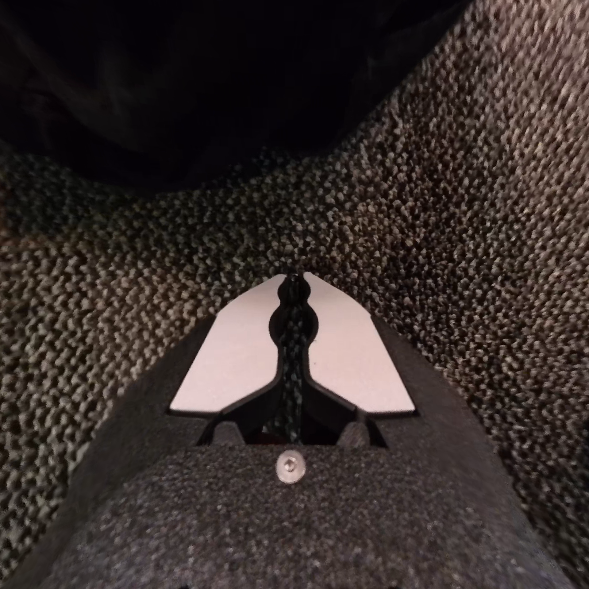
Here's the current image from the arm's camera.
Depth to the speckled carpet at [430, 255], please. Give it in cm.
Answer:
15.5 centimetres
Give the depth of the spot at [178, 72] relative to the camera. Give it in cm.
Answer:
7.7 centimetres
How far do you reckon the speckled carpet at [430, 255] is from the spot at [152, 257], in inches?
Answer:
6.6 inches
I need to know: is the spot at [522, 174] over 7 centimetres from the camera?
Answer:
yes
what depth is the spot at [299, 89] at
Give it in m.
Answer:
0.097 metres
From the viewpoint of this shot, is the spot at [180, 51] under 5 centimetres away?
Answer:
no
